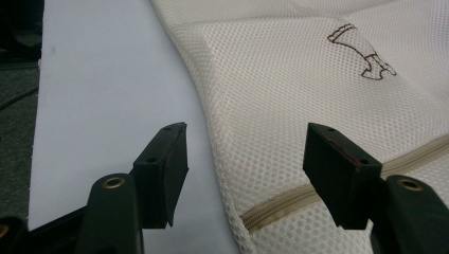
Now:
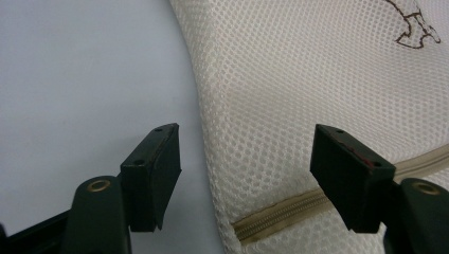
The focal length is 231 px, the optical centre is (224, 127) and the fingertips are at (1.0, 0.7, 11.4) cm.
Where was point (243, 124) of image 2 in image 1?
[244, 139]
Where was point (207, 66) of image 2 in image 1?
[212, 97]
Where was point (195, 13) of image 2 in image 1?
[201, 61]
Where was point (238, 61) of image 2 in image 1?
[236, 95]
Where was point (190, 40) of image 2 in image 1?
[197, 81]
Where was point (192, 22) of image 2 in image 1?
[199, 67]
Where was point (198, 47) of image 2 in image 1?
[205, 84]
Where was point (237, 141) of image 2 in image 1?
[240, 150]
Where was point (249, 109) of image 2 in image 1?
[248, 128]
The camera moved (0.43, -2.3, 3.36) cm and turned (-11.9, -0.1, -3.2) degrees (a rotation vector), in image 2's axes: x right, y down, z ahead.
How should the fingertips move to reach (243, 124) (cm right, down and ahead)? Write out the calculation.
In image 1: (244, 139)
Lens distortion: small
Corrected for the turn = (244, 139) rotated by (11.9, 0.1, 3.2) degrees = (245, 92)
Shift in y = 92 − 124 = -32 px
Pixels from centre = 92 − 127 = -35 px
Depth = (focal length × move down − pixels from centre × move ahead) ÷ shift = (231 × (-2.3) − (-35) × 3.36) ÷ (-32) = (-531.3 − (-117.6)) ÷ (-32) = -413.7 ÷ (-32) = 12.9 cm
Right of the camera = (x − centre x) × depth ÷ focal length = (243 − 224) × 12.9 ÷ 231 = 1.1 cm
Down from the camera = (y − centre y) × depth ÷ focal length = (124 − 127) × 12.9 ÷ 231 = -0.2 cm
Offset = (right, down, depth) − fingertips = (1.1, -0.2, 12.9) − (1.0, 0.7, 11.4) = (0.1, -0.9, 1.5) cm
Is that point where the fingertips would close? no
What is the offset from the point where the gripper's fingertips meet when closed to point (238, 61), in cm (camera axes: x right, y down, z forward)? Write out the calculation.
In image 1: (236, 95)
Lens distortion: small
Corrected for the turn = (236, 95) rotated by (11.9, 0.1, 3.2) degrees = (240, 45)
Shift in y = 45 − 61 = -16 px
Pixels from centre = 45 − 127 = -82 px
Depth = (focal length × move down − pixels from centre × move ahead) ÷ shift = (231 × (-2.3) − (-82) × 3.36) ÷ (-16) = (-531.3 − (-275.52)) ÷ (-16) = -255.78 ÷ (-16) = 16.0 cm
Right of the camera = (x − centre x) × depth ÷ focal length = (238 − 224) × 16.0 ÷ 231 = 1.0 cm
Down from the camera = (y − centre y) × depth ÷ focal length = (61 − 127) × 16.0 ÷ 231 = -4.6 cm
Offset = (right, down, depth) − fingertips = (1.0, -4.6, 16.0) − (1.0, 0.7, 11.4) = (0.0, -5.3, 4.6) cm
Is that point where the fingertips would close? no
